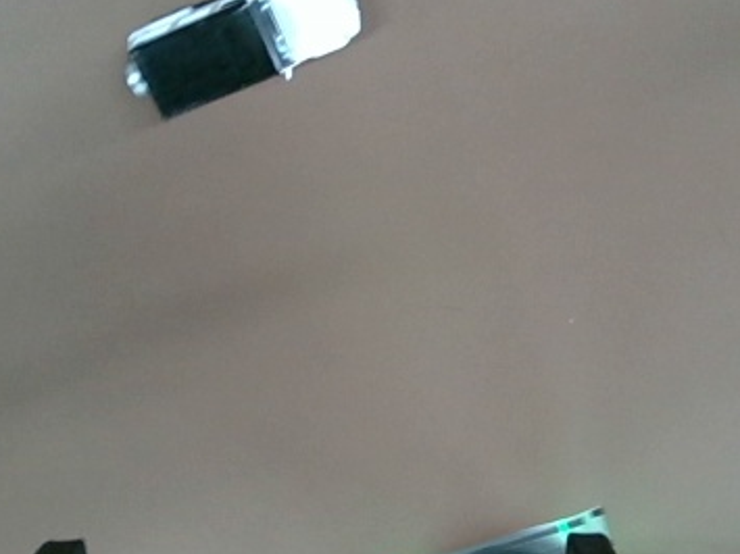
distance from camera to the spot at pixel (461, 246) (centimetres):
54.4
camera range to the spot at pixel (688, 357) (centimetres):
59.8
distance between the spot at pixel (707, 76) and the spot at pixel (7, 119) (centimetres):
43.3
spatial distance the spot at pixel (597, 475) to the spot at pixel (134, 126) (centimetres):
43.7
the spot at pixel (7, 119) camera range (centimetres):
48.5
the spot at pixel (707, 76) observed depth (centimetres):
50.1
Euclidean distance the spot at pixel (440, 36) to the spot at pixel (688, 357) (centimetres):
30.6
the spot at pixel (597, 475) camera depth (centimetres):
64.4
